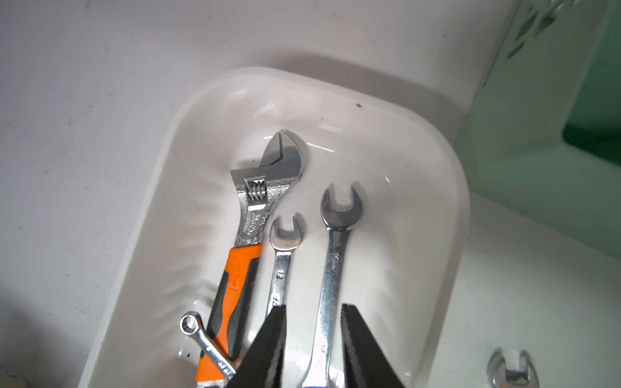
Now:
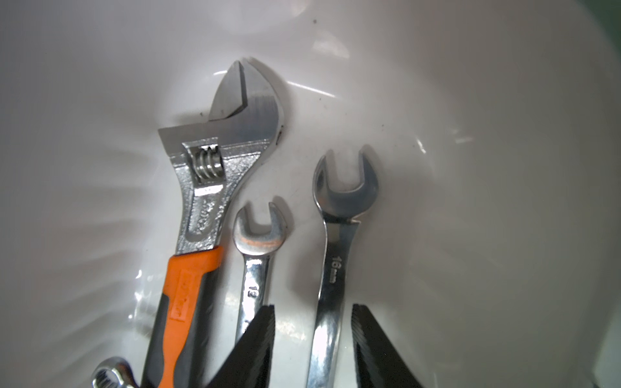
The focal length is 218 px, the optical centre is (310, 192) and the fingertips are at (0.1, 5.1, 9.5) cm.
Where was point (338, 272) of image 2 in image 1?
[336, 263]
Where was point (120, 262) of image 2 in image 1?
[198, 251]
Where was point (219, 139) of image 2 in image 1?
[265, 177]
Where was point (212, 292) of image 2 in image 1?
[255, 272]
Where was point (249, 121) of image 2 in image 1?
[283, 166]
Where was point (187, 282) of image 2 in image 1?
[240, 264]
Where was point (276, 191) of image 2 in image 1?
[297, 209]
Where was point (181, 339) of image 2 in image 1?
[234, 302]
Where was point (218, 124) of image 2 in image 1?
[265, 168]
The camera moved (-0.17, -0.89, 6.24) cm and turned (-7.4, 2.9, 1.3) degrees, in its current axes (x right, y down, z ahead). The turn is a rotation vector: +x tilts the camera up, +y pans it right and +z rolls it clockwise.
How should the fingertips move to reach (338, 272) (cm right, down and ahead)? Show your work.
Match in image 1: (336, 263)
Lens distortion: small
Without the rotation = (336, 263) rotated by (7.4, -2.9, -1.3) degrees = (325, 232)
Shift in y = 232 - 272 = -40 px
Pixels from centre = 232 - 192 = 40 px
Depth = (focal length · move down - pixels from centre · move ahead) / shift = (218 · (-0.89) - 40 · 6.24) / (-40) = (-194.02 - 249.6) / (-40) = -443.62 / (-40) = 11.1 cm
Right of the camera ≈ 1.4 cm
Down from the camera ≈ 3.8 cm
Offset = (right, down, depth) - fingertips = (1.4, 3.8, 11.1) - (0.1, 5.1, 9.5) = (1.3, -1.3, 1.6) cm
If I closed now, would that point be between the fingertips? no
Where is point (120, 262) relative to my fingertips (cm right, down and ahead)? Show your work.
Match in image 1: (198, 251)
Lens distortion: small
Without the rotation = (198, 251) rotated by (7.4, -2.9, -1.3) degrees = (188, 225)
Shift in x = 188 - 120 = 68 px
Pixels from centre = 188 - 310 = -122 px
Depth = (focal length · move right - pixels from centre · move ahead) / shift = (218 · (-0.17) - (-122) · 6.24) / 68 = (-37.06 - (-761.28)) / 68 = 724.22 / 68 = 10.7 cm
Right of the camera ≈ -9.4 cm
Down from the camera ≈ 3.2 cm
Offset = (right, down, depth) - fingertips = (-9.4, 3.2, 10.7) - (0.1, 5.1, 9.5) = (-9.5, -1.9, 1.2) cm
If I closed now, would that point be between the fingertips? no
